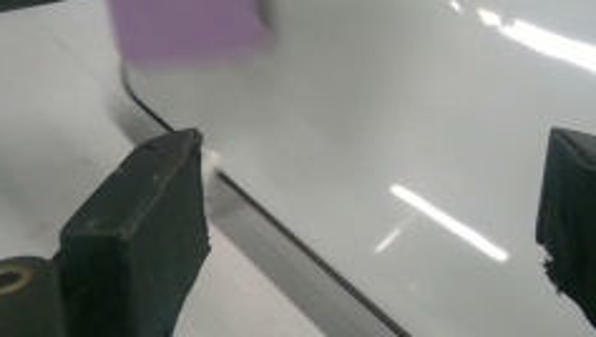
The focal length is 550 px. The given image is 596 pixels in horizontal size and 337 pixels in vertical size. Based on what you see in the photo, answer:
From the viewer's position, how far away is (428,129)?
209 mm

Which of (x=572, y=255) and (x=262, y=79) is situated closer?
(x=572, y=255)

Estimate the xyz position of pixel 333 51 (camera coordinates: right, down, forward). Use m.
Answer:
(0.016, -0.053, 0.244)

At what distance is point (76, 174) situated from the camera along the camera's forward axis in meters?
0.311

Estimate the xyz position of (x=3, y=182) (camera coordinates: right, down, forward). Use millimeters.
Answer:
(-160, 7, 305)

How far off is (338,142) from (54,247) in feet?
0.477

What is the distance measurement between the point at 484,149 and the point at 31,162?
252 millimetres

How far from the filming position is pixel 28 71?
40.3 cm

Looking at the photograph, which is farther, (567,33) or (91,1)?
(91,1)

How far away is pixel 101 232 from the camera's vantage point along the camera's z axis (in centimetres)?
7.0

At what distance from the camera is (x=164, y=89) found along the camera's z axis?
1.015ft

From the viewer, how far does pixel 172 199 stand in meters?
0.087

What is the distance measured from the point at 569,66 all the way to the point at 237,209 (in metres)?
0.173

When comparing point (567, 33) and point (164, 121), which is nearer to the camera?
point (567, 33)

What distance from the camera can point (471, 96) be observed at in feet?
0.659

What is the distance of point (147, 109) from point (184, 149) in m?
0.233

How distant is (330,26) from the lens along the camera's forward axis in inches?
9.79

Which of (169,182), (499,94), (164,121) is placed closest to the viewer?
(169,182)

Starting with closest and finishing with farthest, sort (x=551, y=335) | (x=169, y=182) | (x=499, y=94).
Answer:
(x=169, y=182) → (x=551, y=335) → (x=499, y=94)

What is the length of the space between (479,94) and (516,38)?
24 mm

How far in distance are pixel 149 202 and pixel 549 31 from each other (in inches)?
6.54

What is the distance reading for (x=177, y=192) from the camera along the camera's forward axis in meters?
0.088

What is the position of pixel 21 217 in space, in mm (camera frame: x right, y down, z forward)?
(-139, 24, 283)
